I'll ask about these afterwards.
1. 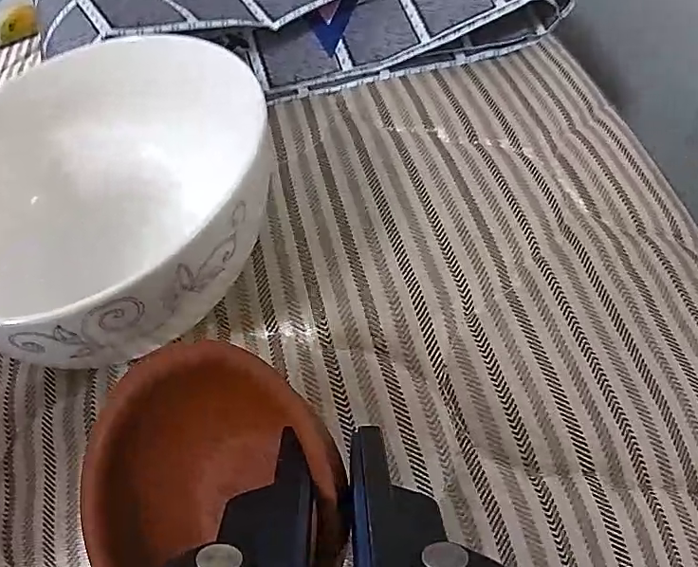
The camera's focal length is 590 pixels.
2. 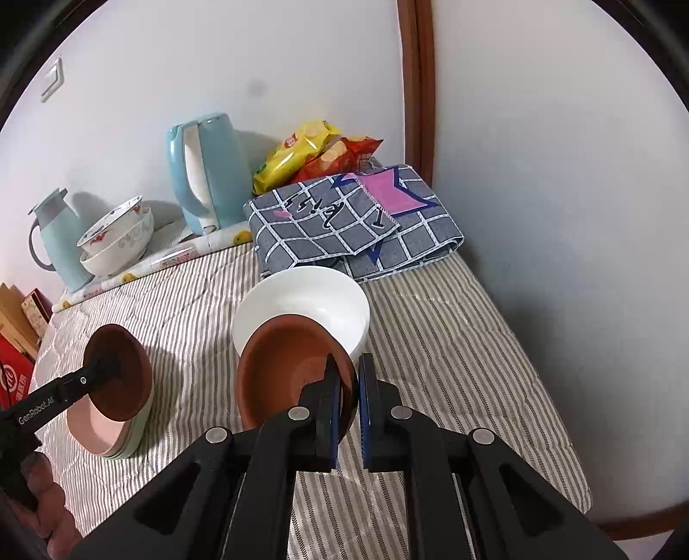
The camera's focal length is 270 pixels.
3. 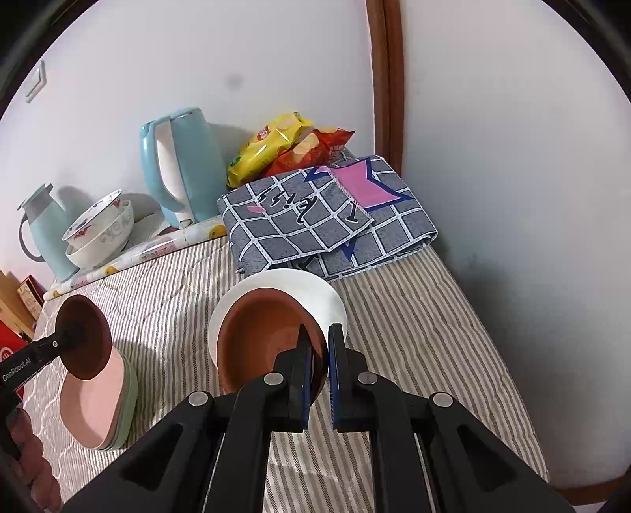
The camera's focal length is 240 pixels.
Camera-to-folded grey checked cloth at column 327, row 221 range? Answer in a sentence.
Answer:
That's 31.6 cm.
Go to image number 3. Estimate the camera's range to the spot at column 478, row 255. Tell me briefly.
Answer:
About 36.6 cm from the camera.
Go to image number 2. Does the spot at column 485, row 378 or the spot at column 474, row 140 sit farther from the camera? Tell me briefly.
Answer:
the spot at column 474, row 140
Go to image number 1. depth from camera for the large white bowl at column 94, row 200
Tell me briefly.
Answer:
Somewhere near 20.0 cm.
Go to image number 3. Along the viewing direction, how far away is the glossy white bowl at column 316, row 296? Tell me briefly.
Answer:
Estimated at 22.5 cm.
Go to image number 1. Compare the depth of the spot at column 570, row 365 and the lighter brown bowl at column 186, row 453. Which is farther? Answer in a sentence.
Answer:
The farther one is the spot at column 570, row 365.
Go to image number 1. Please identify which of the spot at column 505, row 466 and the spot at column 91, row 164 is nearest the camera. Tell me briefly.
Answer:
The spot at column 505, row 466, I think.
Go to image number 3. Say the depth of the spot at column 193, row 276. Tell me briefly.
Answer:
Roughly 32.0 cm from the viewpoint.
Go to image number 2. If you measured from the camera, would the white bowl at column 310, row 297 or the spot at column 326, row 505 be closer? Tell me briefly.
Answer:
The spot at column 326, row 505, I think.
